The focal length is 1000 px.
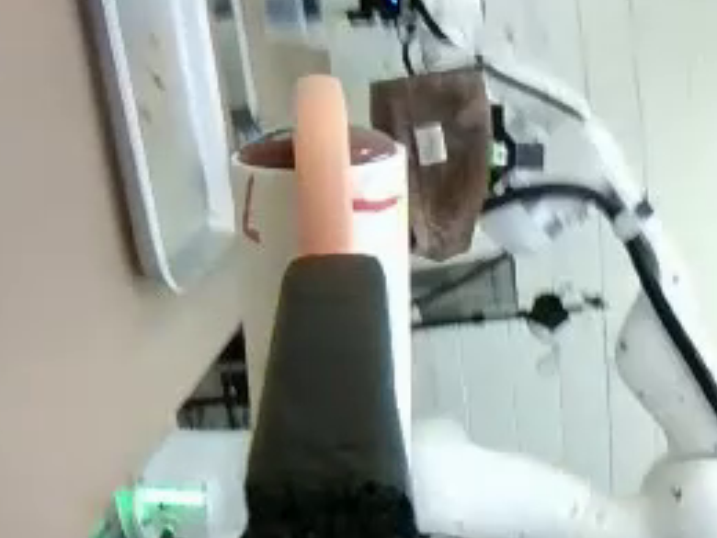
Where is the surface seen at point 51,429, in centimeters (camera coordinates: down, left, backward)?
(10.9, 21.0, -65.7)

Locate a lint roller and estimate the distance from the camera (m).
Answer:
(329, 459), 0.106 m

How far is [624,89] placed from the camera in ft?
12.578

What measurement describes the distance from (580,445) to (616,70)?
59.20 inches

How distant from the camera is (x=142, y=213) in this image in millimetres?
817

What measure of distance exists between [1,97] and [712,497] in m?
0.822

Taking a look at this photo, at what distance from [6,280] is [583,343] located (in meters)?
3.438

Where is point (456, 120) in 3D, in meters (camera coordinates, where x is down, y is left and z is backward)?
(-0.126, -0.084, -0.838)

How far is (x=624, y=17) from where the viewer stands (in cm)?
376.9

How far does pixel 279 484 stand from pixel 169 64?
0.943 m

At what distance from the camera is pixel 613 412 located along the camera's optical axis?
3.916 meters

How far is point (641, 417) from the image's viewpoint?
391.4 cm

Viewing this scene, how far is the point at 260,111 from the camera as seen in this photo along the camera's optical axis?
7.205ft

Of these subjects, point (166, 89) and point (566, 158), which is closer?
point (166, 89)

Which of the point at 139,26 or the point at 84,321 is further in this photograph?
the point at 139,26

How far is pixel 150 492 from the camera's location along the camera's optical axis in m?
1.114

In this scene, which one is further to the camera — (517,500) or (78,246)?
(517,500)

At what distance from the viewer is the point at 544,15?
12.480ft
